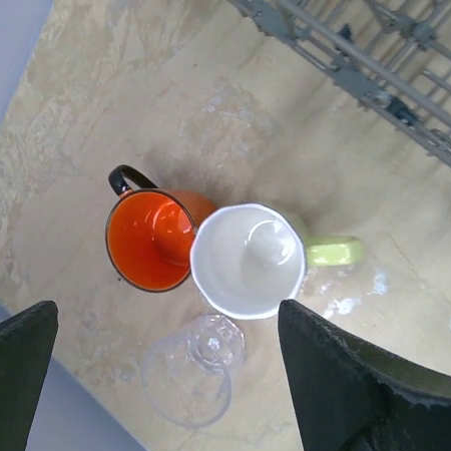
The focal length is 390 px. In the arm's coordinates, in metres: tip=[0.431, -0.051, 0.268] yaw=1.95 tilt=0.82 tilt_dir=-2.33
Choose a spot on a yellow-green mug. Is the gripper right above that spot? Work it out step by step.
Yellow-green mug: pixel (249, 259)
Going straight down, the gripper lands at: (269, 251)
Offset right in the image: about -0.014 m
Offset up in the image: about -0.006 m
Image right, in the arm's axes = (cos(yaw), sin(yaw)) = (cos(1.95), sin(1.95)) = (-0.370, 0.929)
Image up, in the arm's axes = (-sin(yaw), cos(yaw)) = (-0.929, -0.370)
Move = offset right * image right + offset up * image up = -0.014 * (-0.370, 0.929) + (-0.006) * (-0.929, -0.370) = (0.011, -0.011) m
New position = tip + move = (0.431, -0.051) + (0.011, -0.011) = (0.442, -0.062) m
Distance to move = sqrt(0.011^2 + (-0.011)^2) = 0.016 m
Lined up (within 0.02 m)? 0.016 < 0.02, so yes
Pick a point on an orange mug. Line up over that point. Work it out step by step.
Orange mug: pixel (148, 241)
Going straight down, the gripper lands at: (269, 251)
Offset right in the image: about -0.121 m
Offset up in the image: about 0.002 m
Image right, in the arm's axes = (cos(yaw), sin(yaw)) = (cos(1.95), sin(1.95)) = (-0.370, 0.929)
Image up, in the arm's axes = (-sin(yaw), cos(yaw)) = (-0.929, -0.370)
Move = offset right * image right + offset up * image up = -0.121 * (-0.370, 0.929) + 0.002 * (-0.929, -0.370) = (0.043, -0.113) m
New position = tip + move = (0.431, -0.051) + (0.043, -0.113) = (0.474, -0.164) m
Distance to move = sqrt(0.043^2 + (-0.113)^2) = 0.121 m
Lined up before moving (within 0.02 m)? 0.121 >= 0.02, so no
